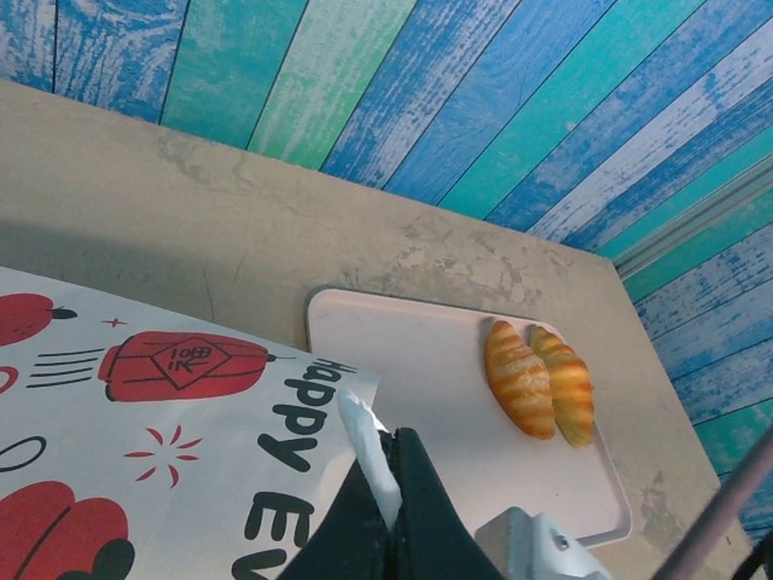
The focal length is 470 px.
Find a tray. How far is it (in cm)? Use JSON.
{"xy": [423, 347], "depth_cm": 51.6}
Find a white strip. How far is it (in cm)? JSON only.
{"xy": [744, 69], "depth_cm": 59.0}
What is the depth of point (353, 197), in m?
0.591
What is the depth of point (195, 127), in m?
0.518
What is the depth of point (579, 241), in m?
0.852
